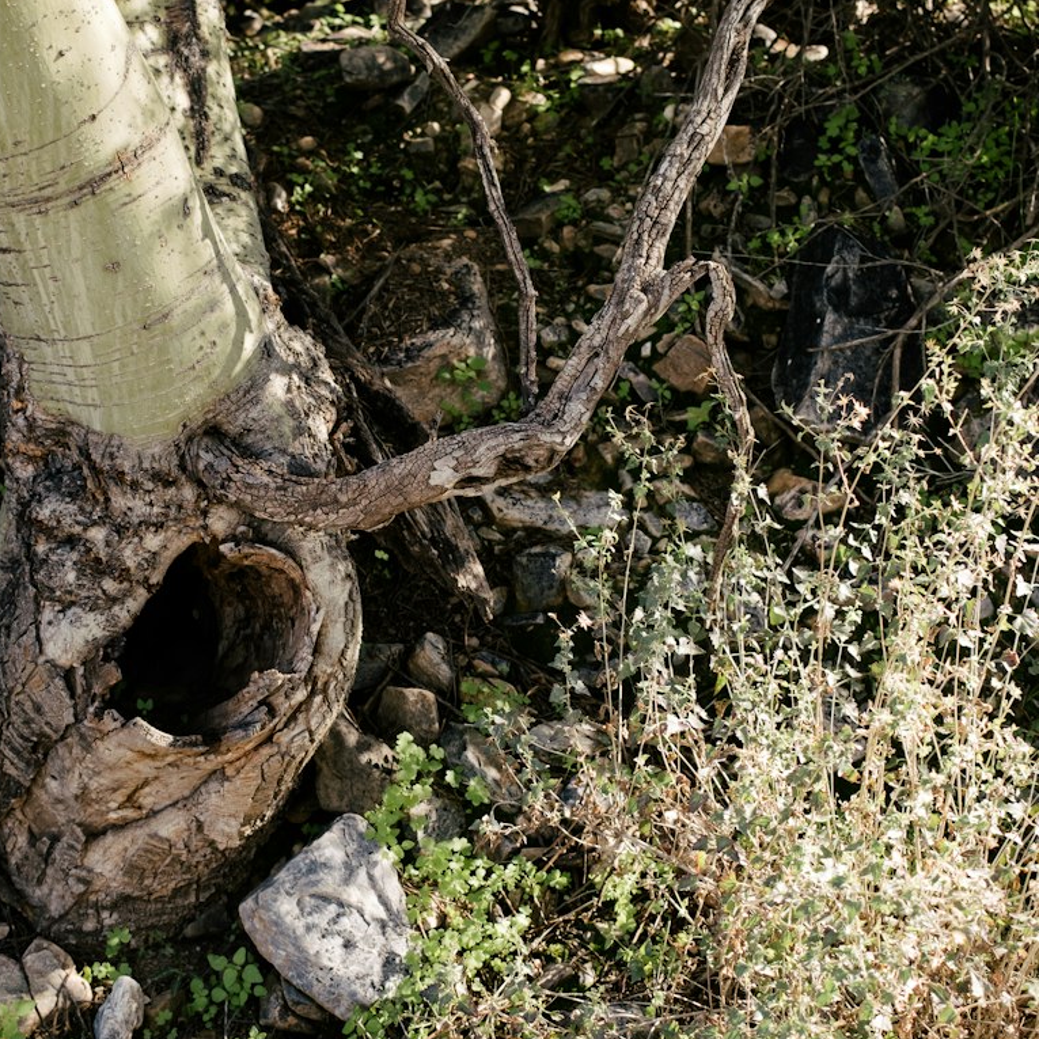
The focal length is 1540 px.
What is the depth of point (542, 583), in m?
3.252
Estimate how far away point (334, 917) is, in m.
2.639
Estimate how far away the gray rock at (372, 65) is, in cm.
400.8
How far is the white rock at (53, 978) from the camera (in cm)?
268.6
